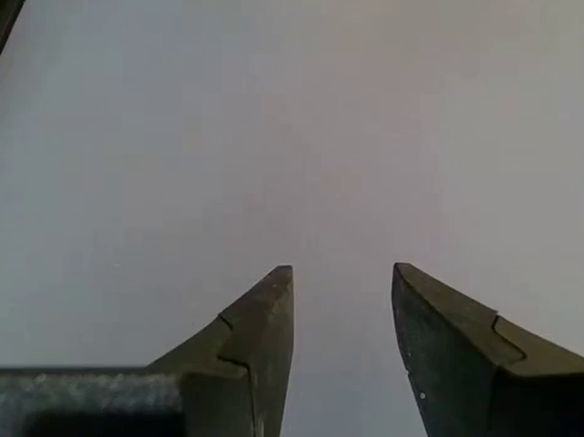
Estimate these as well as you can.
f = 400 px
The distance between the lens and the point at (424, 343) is 0.082 m.
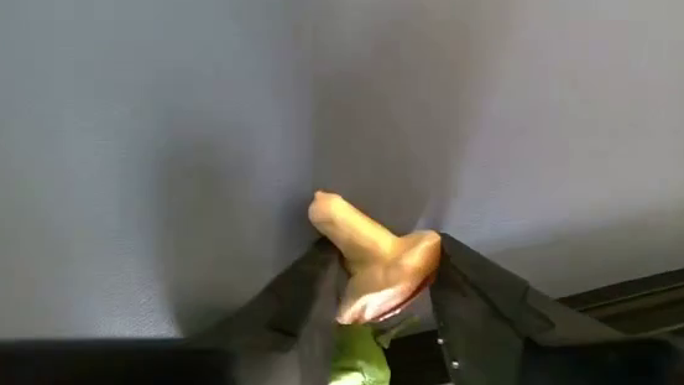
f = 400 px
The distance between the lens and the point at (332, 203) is 0.098 m.
